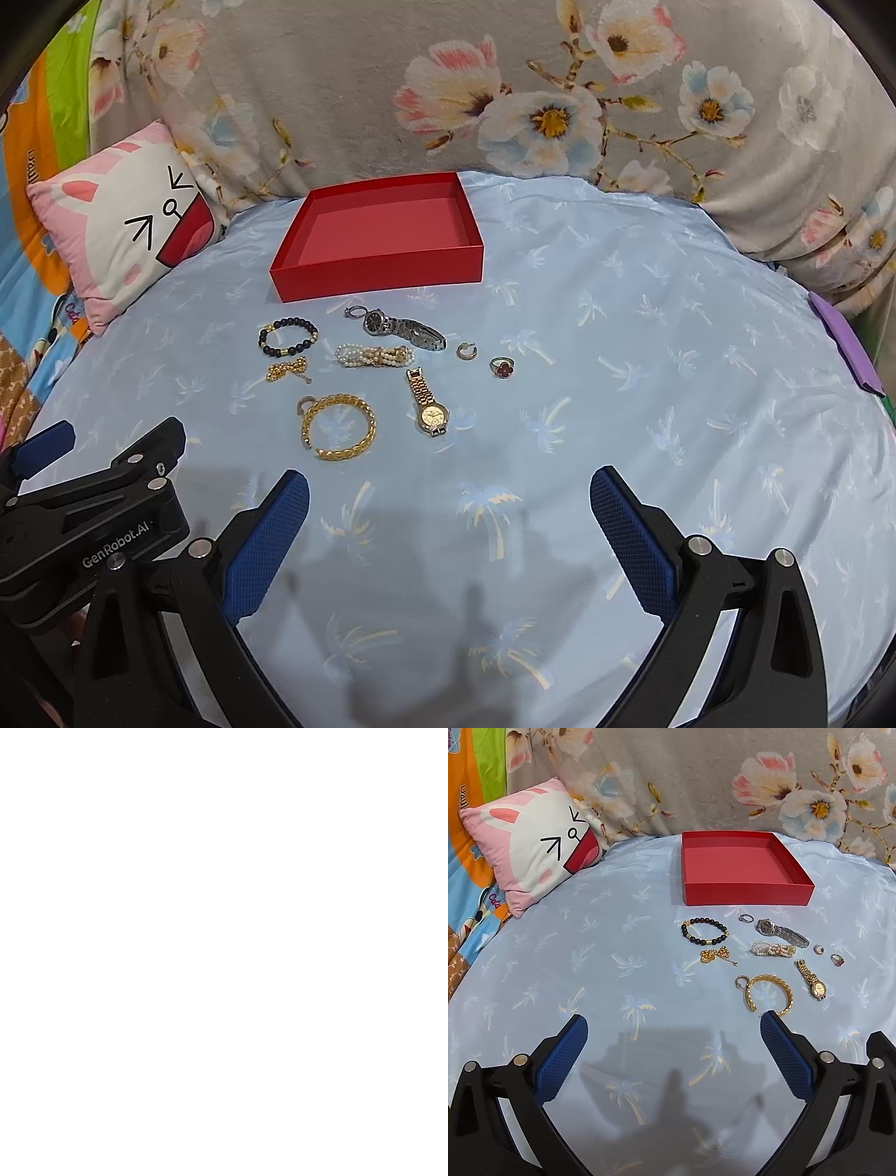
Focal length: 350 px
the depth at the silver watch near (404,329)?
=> Around 331 millimetres
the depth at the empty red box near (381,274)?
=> Around 373 millimetres
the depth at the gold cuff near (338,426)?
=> Around 260 millimetres
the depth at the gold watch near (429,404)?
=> Around 265 millimetres
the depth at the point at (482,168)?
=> Around 577 millimetres
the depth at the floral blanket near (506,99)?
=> Around 451 millimetres
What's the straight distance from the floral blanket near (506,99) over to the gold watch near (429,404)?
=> Around 517 millimetres
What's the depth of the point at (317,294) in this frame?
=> Around 381 millimetres
